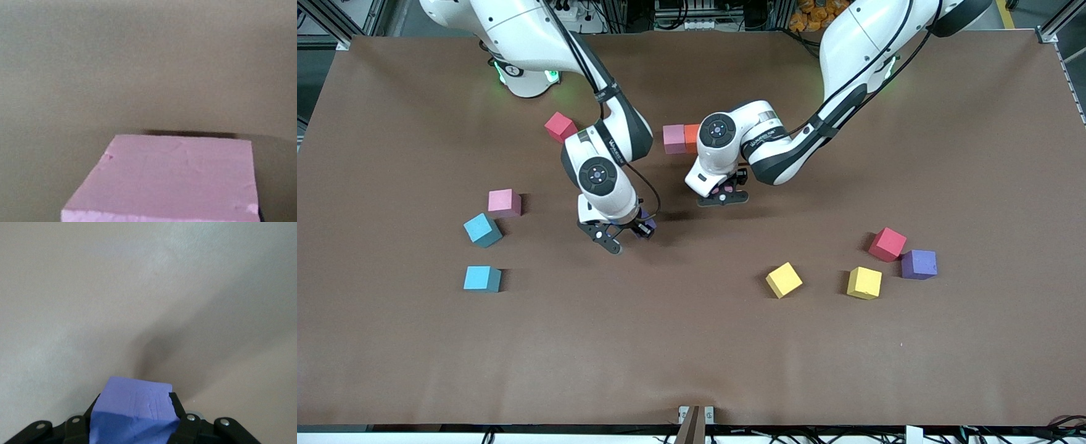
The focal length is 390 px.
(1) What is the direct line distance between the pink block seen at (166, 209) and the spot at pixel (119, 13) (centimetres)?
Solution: Around 9.2 cm.
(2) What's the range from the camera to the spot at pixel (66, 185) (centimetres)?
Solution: Around 20.6 cm.
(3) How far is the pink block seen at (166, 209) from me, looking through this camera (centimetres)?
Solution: Around 11.7 cm.
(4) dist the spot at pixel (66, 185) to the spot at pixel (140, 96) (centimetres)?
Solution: Around 6.3 cm.
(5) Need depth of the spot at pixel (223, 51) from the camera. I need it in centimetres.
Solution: Around 16.7 cm.
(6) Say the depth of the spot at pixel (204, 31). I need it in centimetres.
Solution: Around 16.6 cm.
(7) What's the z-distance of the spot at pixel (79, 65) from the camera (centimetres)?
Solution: Around 18.3 cm.
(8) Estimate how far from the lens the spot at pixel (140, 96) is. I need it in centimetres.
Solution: Around 18.2 cm.
